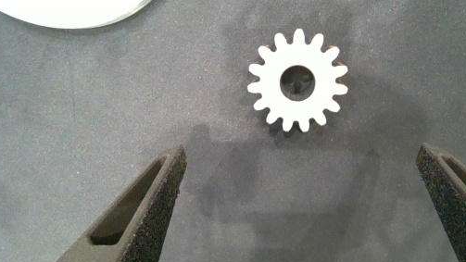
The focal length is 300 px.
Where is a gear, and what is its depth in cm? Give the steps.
Location: (299, 55)
Edge pixels: (263, 46), (325, 108)
Apparent size = √((325 − 263)² + (108 − 46)²) = 88 px
Physical size ≈ 3.7 cm
Depth = focal length × physical size ÷ apparent size = 300 × 3.7 ÷ 88 = 12.6 cm
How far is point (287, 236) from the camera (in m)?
0.189
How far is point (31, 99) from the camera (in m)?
0.166
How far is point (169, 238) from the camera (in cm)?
19.6
